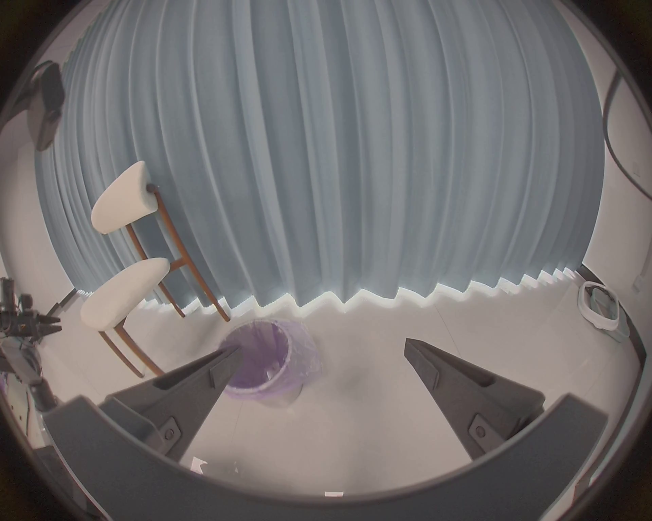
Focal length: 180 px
Operator: Camera-to-spot at (462, 325) range?
1. 322 mm
2. 620 mm
Robot: 2.
Operator: distance between the spot at (308, 128) and the spot at (219, 238)?
1. 831 mm
2. 568 mm
Robot: 2.
Operator: How far is the spot at (403, 332) from the spot at (325, 420)?
1. 447 mm
2. 937 mm
Robot: 1.
Operator: depth of the spot at (219, 238)
1. 233 mm
2. 483 mm
3. 694 mm
4. 336 mm
Robot: 3.
